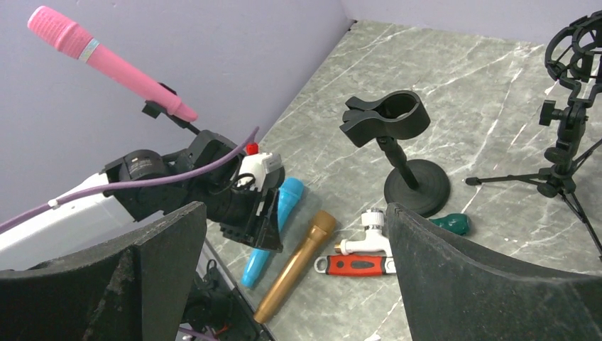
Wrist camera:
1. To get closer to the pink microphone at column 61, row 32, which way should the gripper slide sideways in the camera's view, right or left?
left
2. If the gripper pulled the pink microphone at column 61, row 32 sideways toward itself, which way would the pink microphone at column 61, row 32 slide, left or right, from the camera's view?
right
